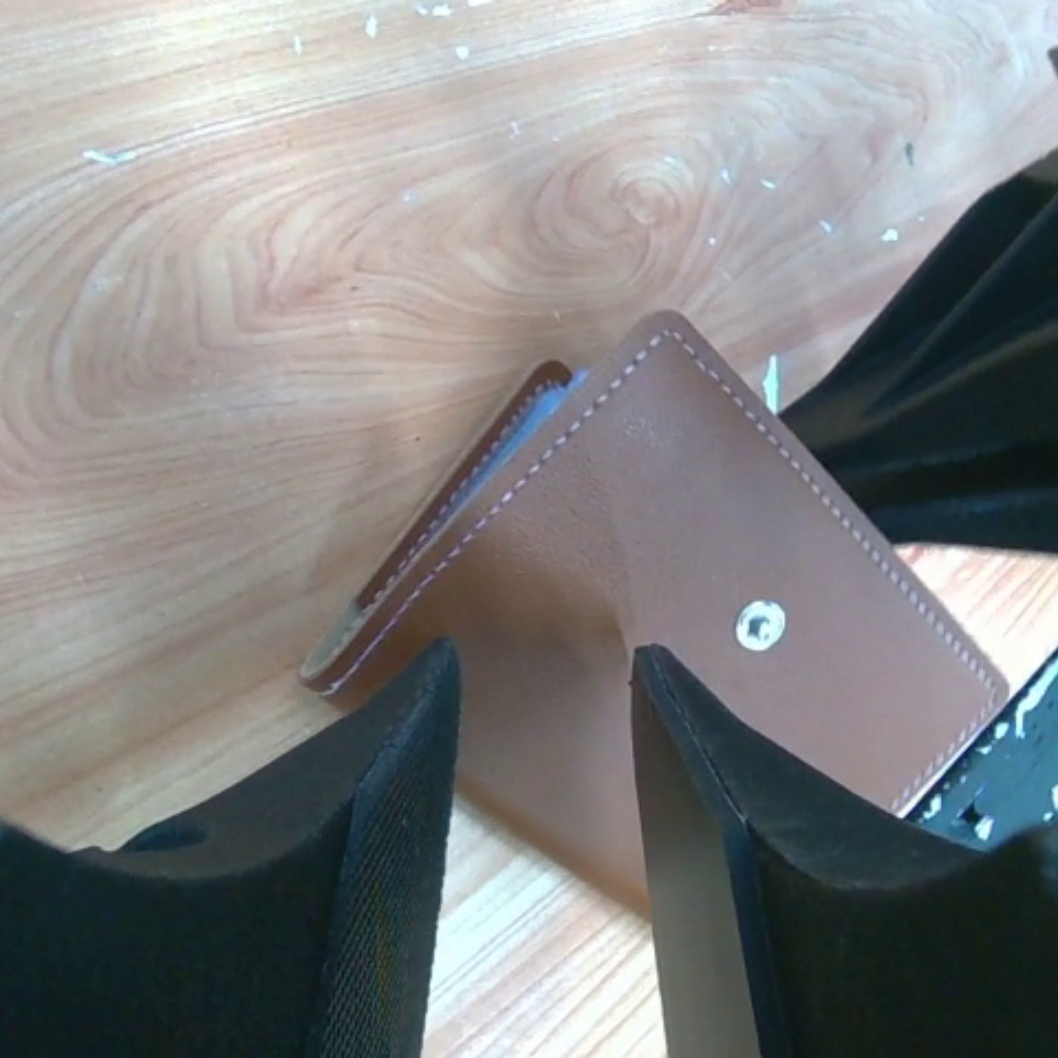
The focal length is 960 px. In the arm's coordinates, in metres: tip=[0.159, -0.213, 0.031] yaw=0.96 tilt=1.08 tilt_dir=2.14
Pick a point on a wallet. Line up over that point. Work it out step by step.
Wallet: at (633, 519)
Spot straight below the gripper: (525, 656)
Error right in the image: about 0.012 m
Error up in the image: about 0.022 m
Image right, in the arm's axes = (cos(yaw), sin(yaw)) = (cos(0.96), sin(0.96)) = (0.574, 0.819)
Image up, in the arm's axes = (-sin(yaw), cos(yaw)) = (-0.819, 0.574)
Move = error right * image right + error up * image up = 0.012 * (0.574, 0.819) + 0.022 * (-0.819, 0.574) = (-0.011, 0.022) m
Goal = tip + move = (0.159, -0.213) + (-0.011, 0.022) = (0.148, -0.191) m
Length of the move = sqrt((-0.011)^2 + 0.022^2) = 0.025 m
Lined up to begin with (within 0.02 m)? 0.025 >= 0.02, so no
